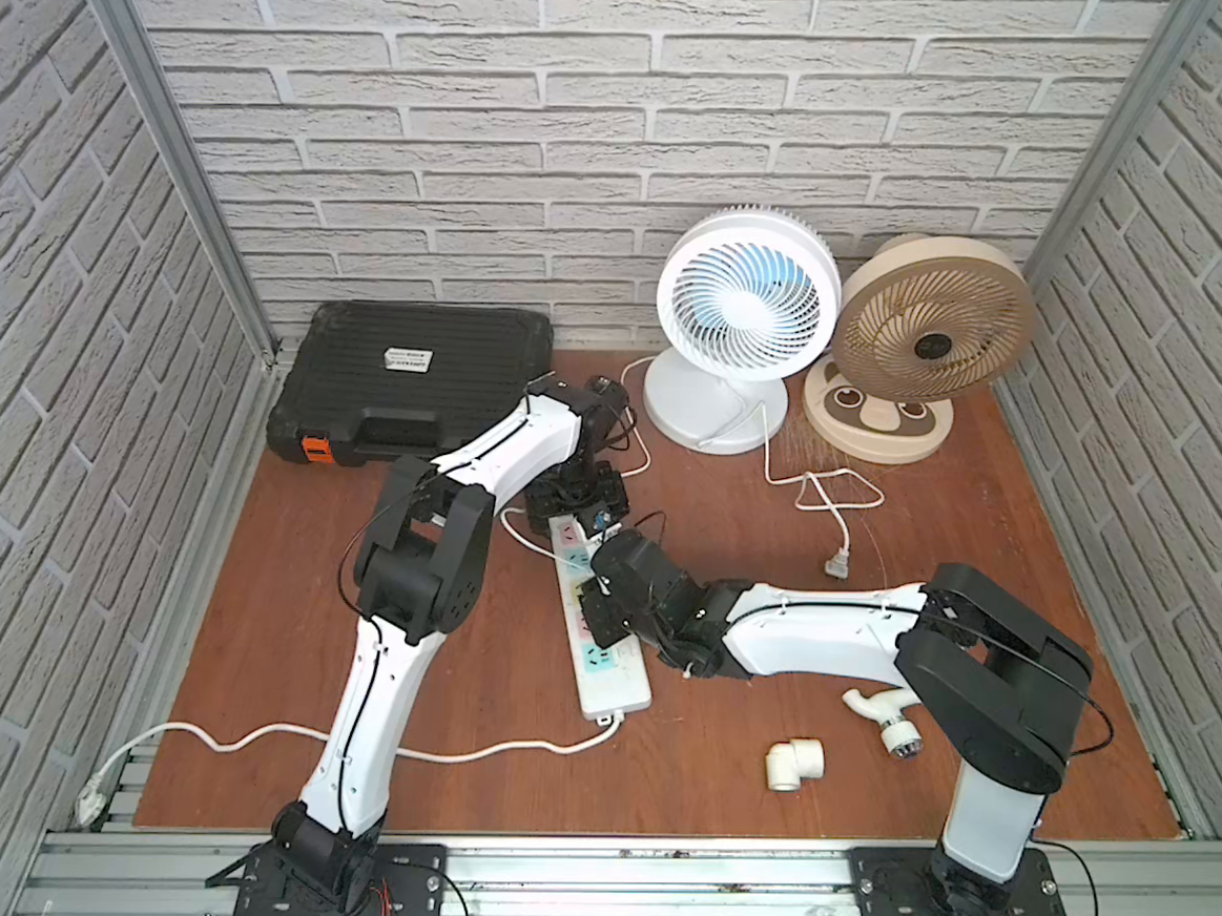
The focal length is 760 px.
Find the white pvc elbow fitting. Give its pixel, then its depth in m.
(789, 763), 0.809 m
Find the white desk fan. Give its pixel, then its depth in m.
(749, 296), 0.904 m
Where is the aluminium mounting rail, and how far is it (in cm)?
(516, 891), 77.2 cm
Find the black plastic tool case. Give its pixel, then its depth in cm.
(367, 383), 109.9 cm
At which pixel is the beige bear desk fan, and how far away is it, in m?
(927, 323), 0.918 m
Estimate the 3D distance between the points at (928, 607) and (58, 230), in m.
0.873
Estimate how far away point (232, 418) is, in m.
1.180
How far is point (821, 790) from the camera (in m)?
0.815
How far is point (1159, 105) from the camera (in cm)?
91.2
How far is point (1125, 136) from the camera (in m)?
0.944
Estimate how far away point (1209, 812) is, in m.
0.837
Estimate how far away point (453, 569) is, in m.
0.603
